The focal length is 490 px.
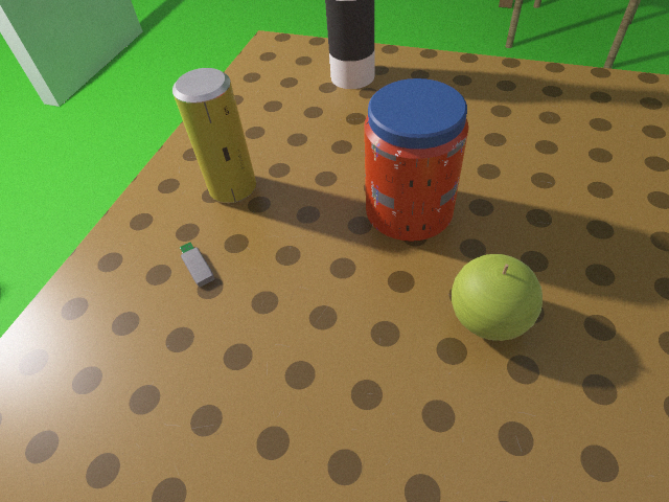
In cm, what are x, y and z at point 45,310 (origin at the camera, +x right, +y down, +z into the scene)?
(-27.2, 5.5, 45.7)

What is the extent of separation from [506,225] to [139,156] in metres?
1.51

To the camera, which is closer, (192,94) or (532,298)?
(532,298)

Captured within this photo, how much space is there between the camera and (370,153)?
42.1 cm

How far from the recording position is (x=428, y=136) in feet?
1.25

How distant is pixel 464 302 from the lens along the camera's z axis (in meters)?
0.38

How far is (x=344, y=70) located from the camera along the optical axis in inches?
24.98

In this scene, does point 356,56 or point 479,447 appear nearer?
point 479,447

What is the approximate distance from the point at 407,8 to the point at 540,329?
2.20 metres

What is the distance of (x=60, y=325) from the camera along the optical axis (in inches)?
17.53

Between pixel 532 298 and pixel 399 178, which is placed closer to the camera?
pixel 532 298

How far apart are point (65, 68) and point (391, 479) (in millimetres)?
2103

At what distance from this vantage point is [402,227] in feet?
1.51

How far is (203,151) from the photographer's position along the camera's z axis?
1.550ft

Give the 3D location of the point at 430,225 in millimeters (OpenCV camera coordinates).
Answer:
(90, -24, 460)

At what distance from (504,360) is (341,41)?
427mm

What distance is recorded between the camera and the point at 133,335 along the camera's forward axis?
0.43 m

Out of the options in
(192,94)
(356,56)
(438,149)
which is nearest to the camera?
(438,149)

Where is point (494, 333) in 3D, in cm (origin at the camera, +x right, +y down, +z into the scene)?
(12.3, 6.3, 37.4)

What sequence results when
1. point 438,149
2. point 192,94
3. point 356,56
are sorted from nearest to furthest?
1. point 438,149
2. point 192,94
3. point 356,56

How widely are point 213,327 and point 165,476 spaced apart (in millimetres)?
124

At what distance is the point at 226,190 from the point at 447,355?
278 millimetres

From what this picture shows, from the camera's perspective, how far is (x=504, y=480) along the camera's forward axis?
1.117 ft
